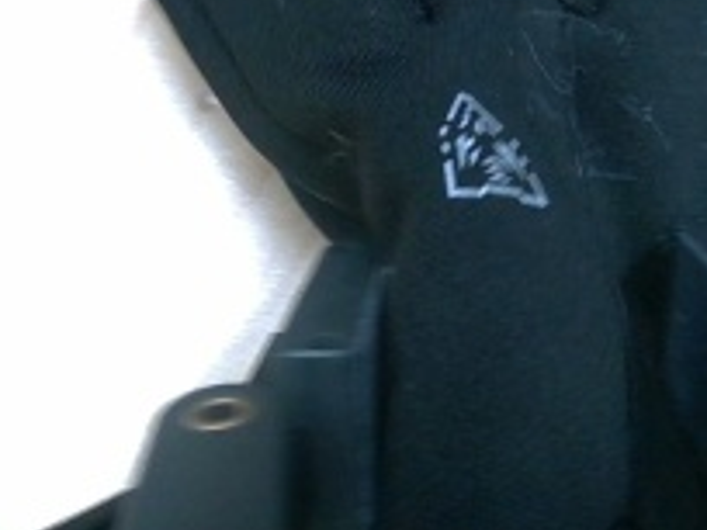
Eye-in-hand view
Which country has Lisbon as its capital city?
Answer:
Portugal.
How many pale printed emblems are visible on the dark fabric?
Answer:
There is one pale printed emblem visible.
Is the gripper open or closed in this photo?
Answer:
It appears open.
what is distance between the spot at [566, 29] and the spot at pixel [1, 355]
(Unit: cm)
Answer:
8.9cm
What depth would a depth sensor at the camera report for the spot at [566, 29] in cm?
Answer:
9.9cm
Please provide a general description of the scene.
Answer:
A blurry close-up shows a dark fabric item bearing a pale, roughly triangular marking. Dark gripper parts, one with a ringed hole, appear in the lower part of the view. A very bright, pale surface is visible on the left.
